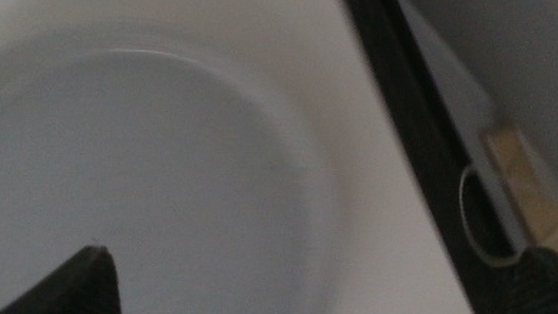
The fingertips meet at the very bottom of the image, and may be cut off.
Operator: In the approach direction, what's the distance between the fingertips and the grey bowl at [96, 214], in inches? Just the number.
Robot: 5.9
Operator: Would you need to slide right to line up with the grey bowl at [96, 214]?
Robot: No
